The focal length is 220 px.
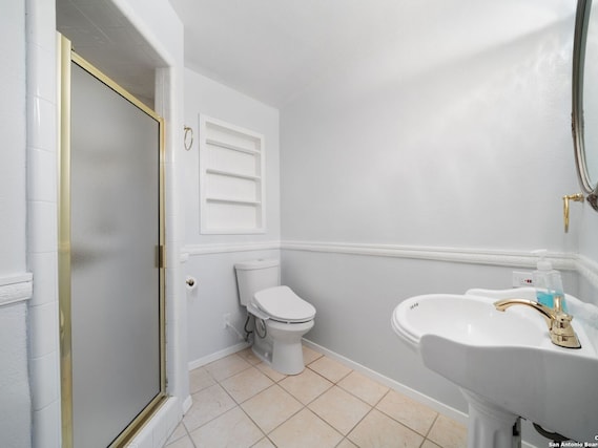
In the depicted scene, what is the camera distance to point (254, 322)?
6.50 feet

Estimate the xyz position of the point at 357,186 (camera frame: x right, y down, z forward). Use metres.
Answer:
(0.44, -0.28, 1.65)

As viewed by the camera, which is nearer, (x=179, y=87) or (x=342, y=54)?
(x=179, y=87)

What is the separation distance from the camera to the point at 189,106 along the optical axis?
175cm

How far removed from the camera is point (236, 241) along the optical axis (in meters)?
2.01

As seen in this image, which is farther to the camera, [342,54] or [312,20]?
[342,54]

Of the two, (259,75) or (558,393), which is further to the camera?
(259,75)

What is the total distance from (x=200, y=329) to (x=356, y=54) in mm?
2371

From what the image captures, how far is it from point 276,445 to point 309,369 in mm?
608

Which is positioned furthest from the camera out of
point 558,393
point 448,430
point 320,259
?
point 320,259

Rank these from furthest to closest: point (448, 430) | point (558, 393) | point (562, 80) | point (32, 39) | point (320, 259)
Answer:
point (320, 259), point (448, 430), point (562, 80), point (32, 39), point (558, 393)

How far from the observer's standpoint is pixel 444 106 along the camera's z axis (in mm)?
1252

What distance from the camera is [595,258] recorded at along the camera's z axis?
0.69 metres

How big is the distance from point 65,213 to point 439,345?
1.12 m

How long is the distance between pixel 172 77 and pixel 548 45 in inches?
71.0

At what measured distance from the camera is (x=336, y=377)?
159cm

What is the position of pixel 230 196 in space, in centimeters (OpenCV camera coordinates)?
(-61, -25, 205)

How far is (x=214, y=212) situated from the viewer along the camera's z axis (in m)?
1.98

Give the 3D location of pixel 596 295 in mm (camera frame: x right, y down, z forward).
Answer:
(942, 225, 693)

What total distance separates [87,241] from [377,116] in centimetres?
169

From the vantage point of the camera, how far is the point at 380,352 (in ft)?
4.96

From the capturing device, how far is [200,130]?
1799mm

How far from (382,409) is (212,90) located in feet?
8.40
